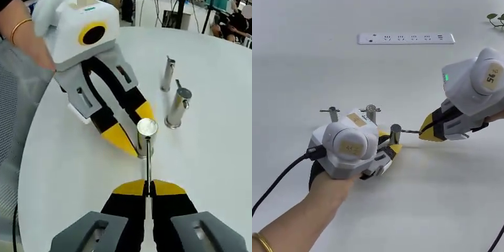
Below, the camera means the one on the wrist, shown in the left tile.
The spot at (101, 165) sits 172 mm from the camera.
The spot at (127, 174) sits 164 mm from the camera.
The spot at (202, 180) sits 150 mm from the camera.
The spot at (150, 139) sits 125 mm from the camera.
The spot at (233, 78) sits 260 mm from the camera.
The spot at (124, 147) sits 146 mm from the camera.
